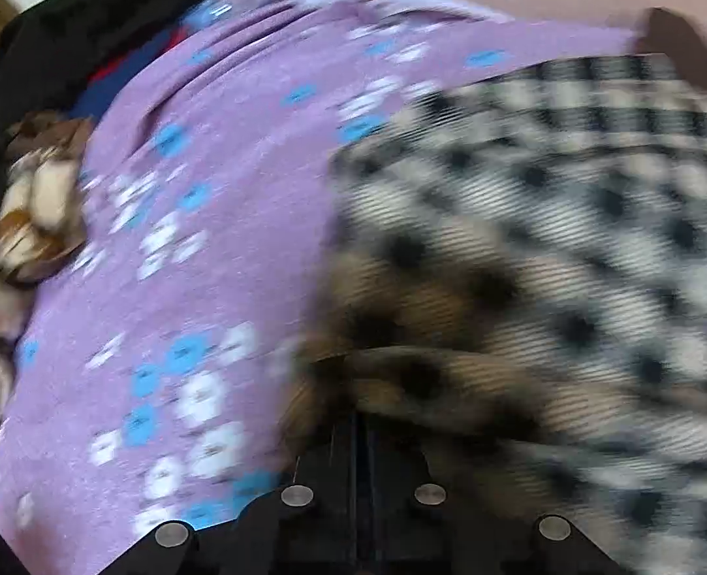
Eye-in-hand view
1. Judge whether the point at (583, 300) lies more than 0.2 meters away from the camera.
Nope.
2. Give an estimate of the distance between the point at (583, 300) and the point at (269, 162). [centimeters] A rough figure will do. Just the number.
19
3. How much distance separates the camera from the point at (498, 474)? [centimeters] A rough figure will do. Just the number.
10
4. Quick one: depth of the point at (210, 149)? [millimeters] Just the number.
260
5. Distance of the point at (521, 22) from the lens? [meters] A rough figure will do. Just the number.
0.25
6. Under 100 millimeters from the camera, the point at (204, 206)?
Nope.
